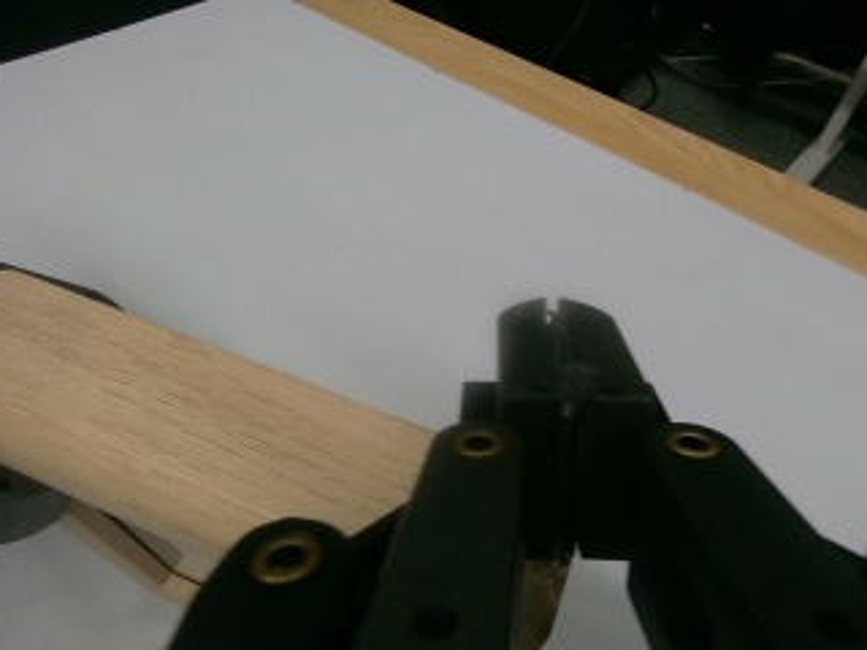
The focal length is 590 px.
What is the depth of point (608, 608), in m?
0.197
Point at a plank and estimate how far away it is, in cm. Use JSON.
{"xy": [150, 407], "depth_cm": 8.7}
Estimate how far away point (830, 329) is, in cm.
29.0
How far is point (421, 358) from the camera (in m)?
0.258
